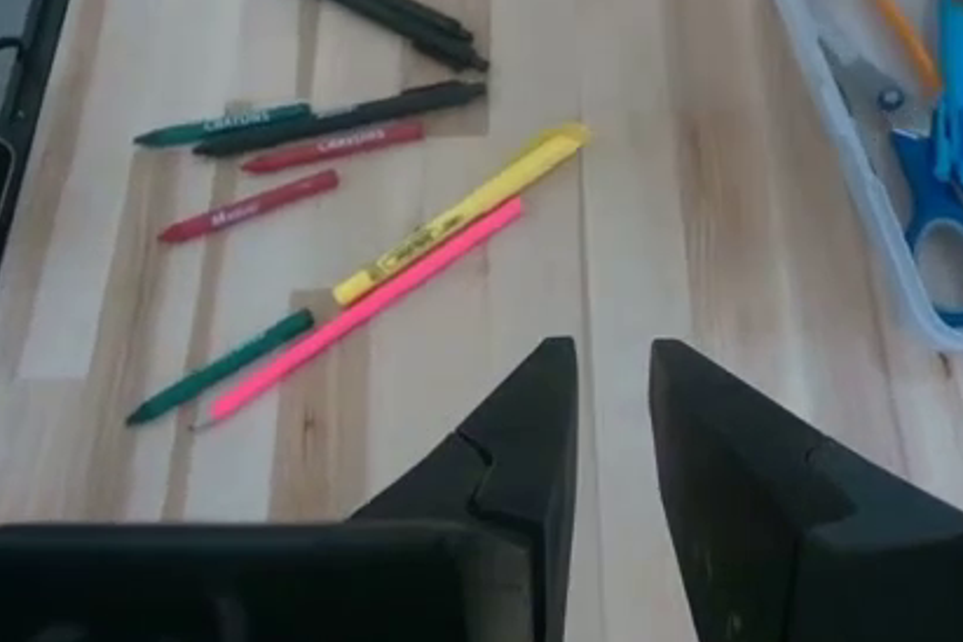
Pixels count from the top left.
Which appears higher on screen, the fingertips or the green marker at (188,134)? In the frame, the green marker at (188,134) appears higher than the fingertips.
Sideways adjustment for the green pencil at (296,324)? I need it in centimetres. About 11.7 cm left, I think.
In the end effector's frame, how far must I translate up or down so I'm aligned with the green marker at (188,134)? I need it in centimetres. It's 2.8 cm down in the gripper's frame.
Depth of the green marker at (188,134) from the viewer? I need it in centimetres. The depth is 37.0 cm.
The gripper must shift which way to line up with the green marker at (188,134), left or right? From what I can see, left.
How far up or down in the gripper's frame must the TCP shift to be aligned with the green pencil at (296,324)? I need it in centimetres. Shift 9.6 cm down.
